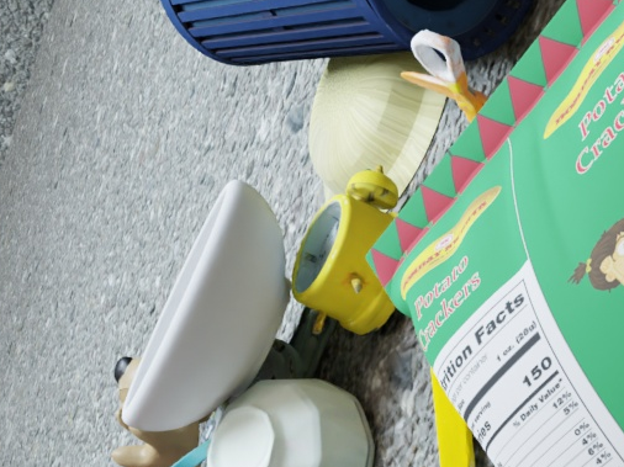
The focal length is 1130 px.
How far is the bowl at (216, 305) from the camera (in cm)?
75.1
